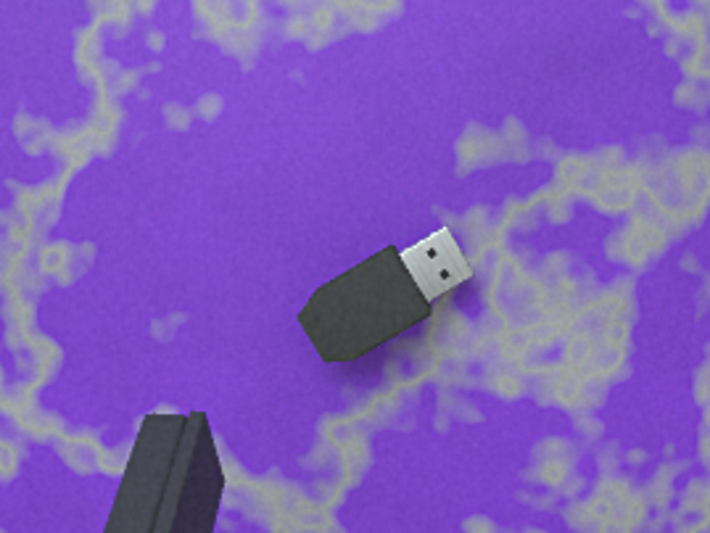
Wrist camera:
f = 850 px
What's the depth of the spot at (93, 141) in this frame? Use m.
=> 0.190 meters.
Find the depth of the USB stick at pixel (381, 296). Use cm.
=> 17.8 centimeters.
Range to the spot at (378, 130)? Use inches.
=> 7.3 inches.
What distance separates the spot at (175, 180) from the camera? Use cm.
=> 19.0 centimeters.
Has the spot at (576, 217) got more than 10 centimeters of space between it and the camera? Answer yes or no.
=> Yes.
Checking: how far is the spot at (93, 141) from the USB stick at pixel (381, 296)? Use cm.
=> 7.6 centimeters.
